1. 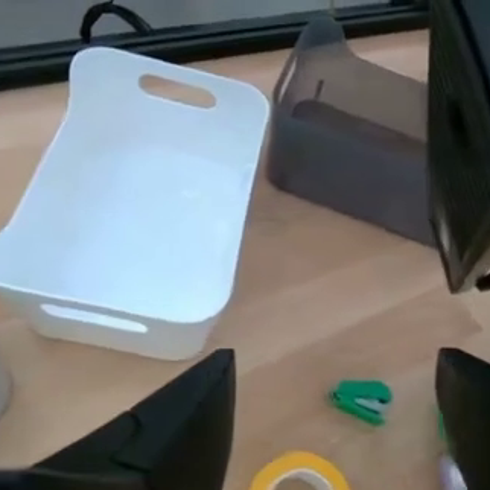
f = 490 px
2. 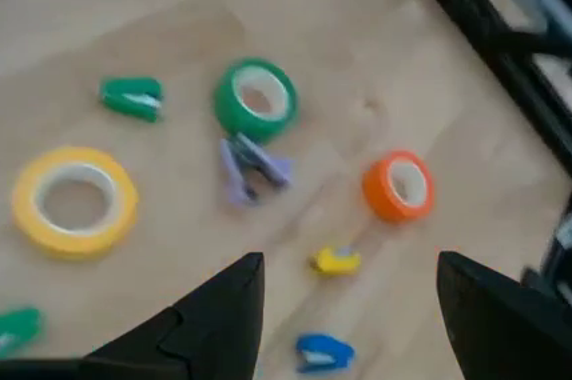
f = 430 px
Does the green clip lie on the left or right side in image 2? Left.
